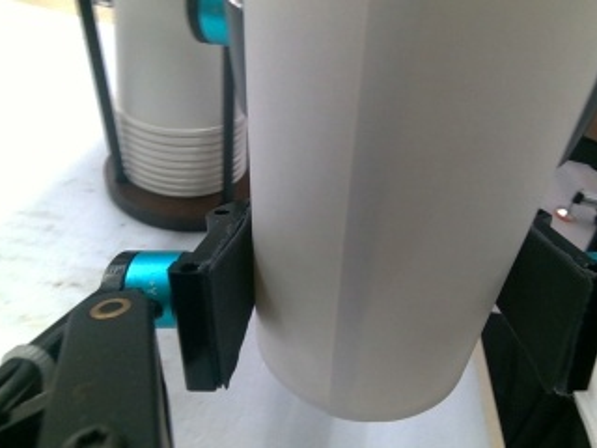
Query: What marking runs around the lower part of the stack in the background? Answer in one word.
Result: Rings
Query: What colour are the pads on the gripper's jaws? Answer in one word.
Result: Black
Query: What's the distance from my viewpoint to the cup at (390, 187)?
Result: around 5.9 centimetres
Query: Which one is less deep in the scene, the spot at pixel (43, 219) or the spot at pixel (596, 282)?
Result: the spot at pixel (596, 282)
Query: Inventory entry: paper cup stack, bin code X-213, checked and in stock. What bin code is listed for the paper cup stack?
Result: The bin code listed is X-213.
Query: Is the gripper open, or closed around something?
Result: Closed around a pale cylindrical object
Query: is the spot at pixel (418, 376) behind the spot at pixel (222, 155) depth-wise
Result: nope
